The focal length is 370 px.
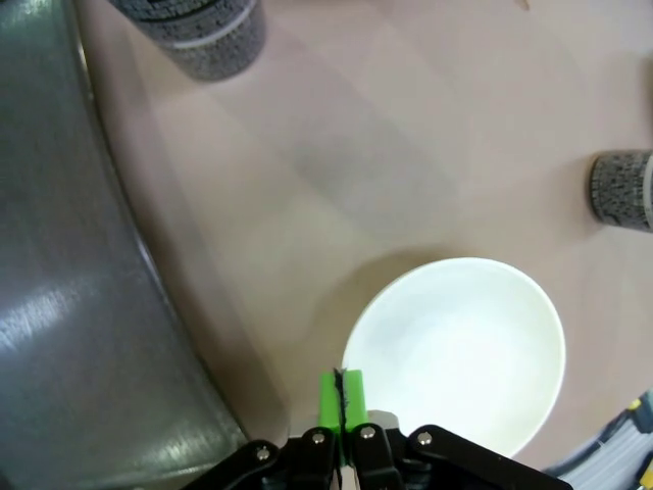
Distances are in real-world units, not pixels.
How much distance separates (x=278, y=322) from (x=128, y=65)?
161 mm

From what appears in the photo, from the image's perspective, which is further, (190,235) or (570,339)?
(570,339)

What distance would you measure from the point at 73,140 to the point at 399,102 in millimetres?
177

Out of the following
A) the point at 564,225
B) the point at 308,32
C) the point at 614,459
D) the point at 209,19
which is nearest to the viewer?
the point at 209,19

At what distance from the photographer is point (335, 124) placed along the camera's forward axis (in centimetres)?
17.9

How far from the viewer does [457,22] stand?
175mm

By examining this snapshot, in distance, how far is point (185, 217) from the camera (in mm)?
178

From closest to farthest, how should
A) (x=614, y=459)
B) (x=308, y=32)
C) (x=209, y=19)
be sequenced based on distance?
(x=209, y=19) → (x=308, y=32) → (x=614, y=459)

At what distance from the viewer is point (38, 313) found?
0.174 m

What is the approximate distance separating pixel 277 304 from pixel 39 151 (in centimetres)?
16.4

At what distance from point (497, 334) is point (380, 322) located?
0.064 m

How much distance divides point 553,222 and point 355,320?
13.8cm

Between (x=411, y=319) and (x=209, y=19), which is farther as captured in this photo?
(x=411, y=319)

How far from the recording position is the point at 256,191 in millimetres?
180

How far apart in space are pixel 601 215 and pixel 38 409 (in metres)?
0.404

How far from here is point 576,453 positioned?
42.9 cm

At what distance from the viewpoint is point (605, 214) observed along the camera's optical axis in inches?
7.44

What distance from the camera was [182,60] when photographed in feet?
0.444

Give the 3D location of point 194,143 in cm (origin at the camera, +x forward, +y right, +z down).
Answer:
(17.2, -6.6, -5.4)

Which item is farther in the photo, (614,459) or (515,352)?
(614,459)

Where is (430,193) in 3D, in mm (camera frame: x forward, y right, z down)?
(190, 55, -30)

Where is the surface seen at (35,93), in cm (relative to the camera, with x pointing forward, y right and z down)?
(15.3, -17.0, -9.2)

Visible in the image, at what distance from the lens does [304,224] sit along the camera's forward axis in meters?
0.185
